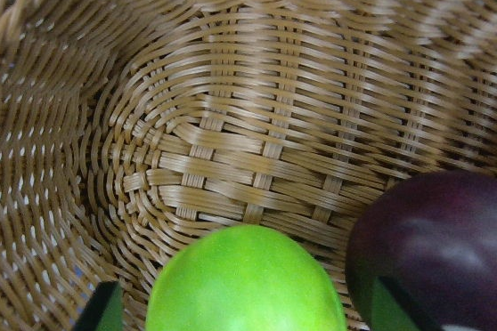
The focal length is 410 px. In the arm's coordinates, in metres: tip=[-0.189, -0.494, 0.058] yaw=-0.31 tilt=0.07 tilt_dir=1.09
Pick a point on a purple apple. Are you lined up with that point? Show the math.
Purple apple: at (440, 254)
Going straight down, the gripper lands at: (244, 288)
Offset right in the picture ≈ 0.069 m
Offset up in the picture ≈ 0.016 m
Picture right, in the arm's axes = (cos(yaw), sin(yaw)) = (cos(-0.31), sin(-0.31)) = (0.952, -0.305)
Picture up, in the arm's axes = (-sin(yaw), cos(yaw)) = (0.305, 0.952)
Move = offset right × picture right + offset up × picture up = 0.069 × (0.952, -0.305) + 0.016 × (0.305, 0.952) = (0.071, -0.006) m
New position = tip + move = (-0.189, -0.494) + (0.071, -0.006) = (-0.118, -0.500) m
Distance to move = √(0.071² + (-0.006)²) = 0.071 m
Lined up (within 0.02 m)? 0.071 ≥ 0.02, so no
